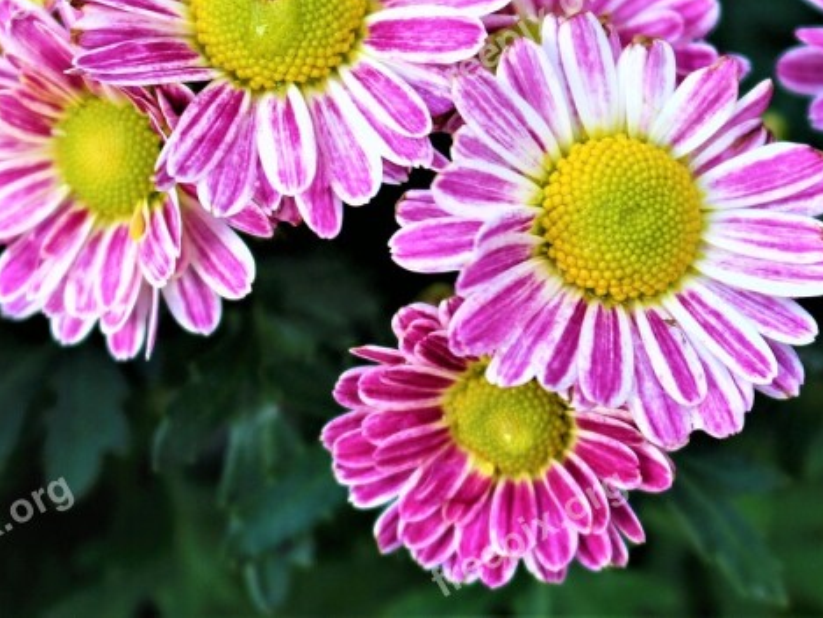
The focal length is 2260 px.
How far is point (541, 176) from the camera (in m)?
0.224
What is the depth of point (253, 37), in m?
0.222
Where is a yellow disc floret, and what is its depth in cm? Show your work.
Position in the image: (278, 9)
Opposite edges: (186, 13), (365, 6)
Size in the image = sqrt((365 - 186)**2 + (13 - 6)**2) = 179 px
Physical size ~ 1.8 cm
Depth = focal length * physical size / size in the image = 2260 * 1.8 / 179 = 22.7 cm
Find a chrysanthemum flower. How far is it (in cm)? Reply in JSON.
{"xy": [278, 4], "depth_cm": 22.2}
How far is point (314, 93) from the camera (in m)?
0.224
